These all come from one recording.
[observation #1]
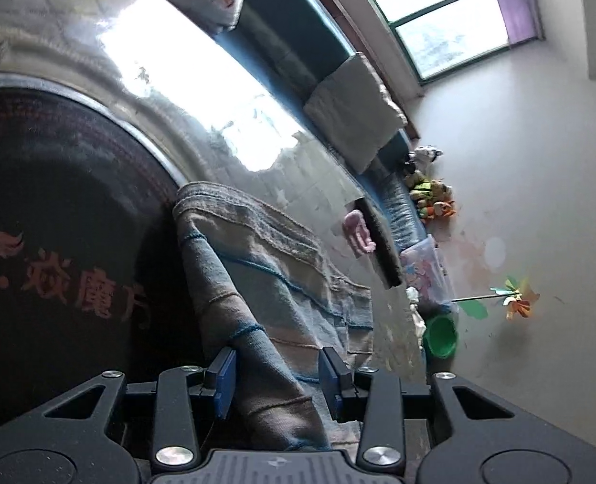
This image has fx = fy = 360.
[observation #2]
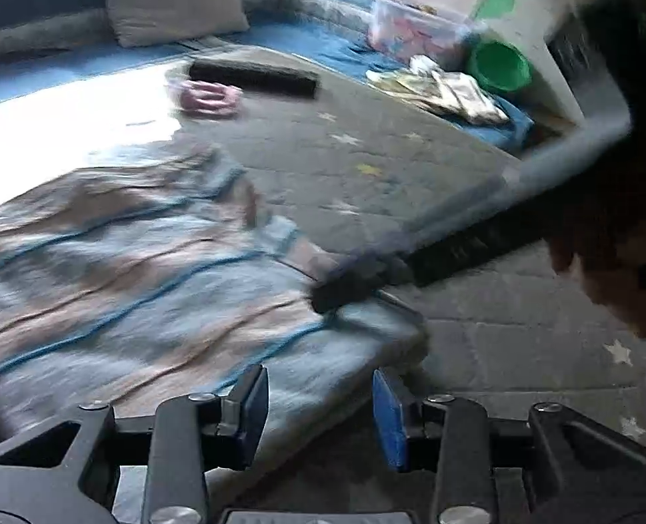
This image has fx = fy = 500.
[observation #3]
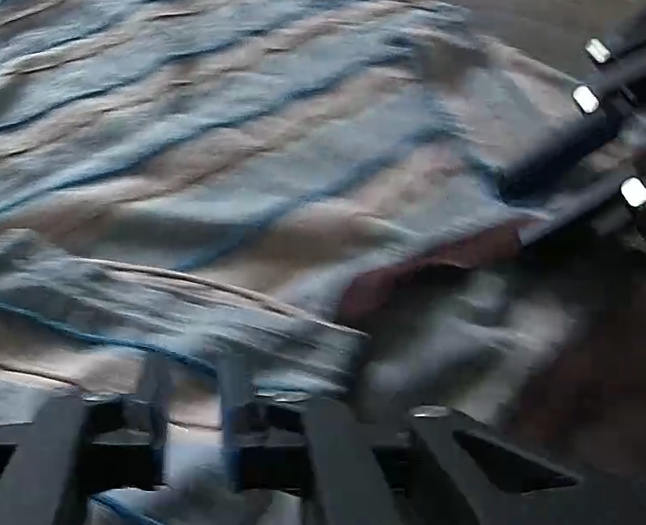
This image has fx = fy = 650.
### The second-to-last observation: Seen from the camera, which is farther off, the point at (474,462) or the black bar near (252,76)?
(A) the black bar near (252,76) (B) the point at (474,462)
A

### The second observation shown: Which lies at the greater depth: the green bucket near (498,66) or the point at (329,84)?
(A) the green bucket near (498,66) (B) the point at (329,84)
A

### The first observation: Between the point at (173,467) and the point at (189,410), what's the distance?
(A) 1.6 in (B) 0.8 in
B

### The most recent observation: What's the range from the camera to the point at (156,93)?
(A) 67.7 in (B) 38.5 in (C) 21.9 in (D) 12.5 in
D

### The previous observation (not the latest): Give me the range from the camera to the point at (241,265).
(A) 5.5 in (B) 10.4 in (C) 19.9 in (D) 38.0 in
B

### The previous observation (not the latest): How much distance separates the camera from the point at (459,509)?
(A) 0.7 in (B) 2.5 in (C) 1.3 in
B

